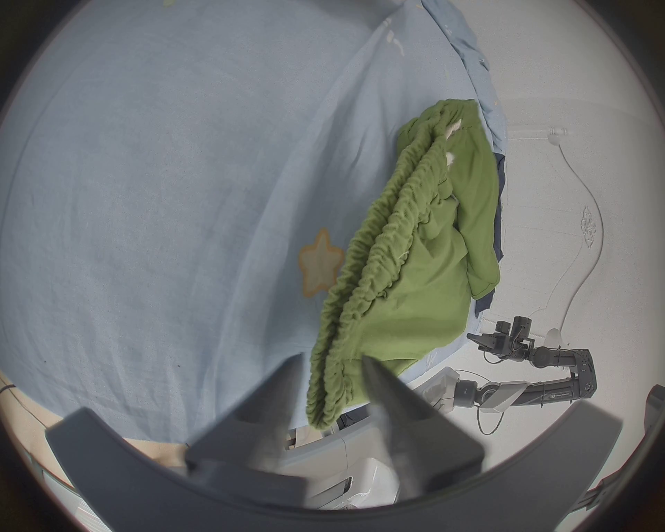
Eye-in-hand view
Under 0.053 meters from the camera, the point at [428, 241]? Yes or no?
no
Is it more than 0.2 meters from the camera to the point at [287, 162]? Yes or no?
no
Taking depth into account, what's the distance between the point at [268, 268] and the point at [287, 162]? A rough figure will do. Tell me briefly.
Looks like 0.05 meters.
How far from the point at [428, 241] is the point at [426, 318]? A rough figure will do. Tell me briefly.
Looks like 0.08 meters.
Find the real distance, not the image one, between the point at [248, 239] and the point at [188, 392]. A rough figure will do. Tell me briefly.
Around 0.08 meters, point to point.
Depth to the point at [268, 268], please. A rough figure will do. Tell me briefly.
0.08 meters, roughly.
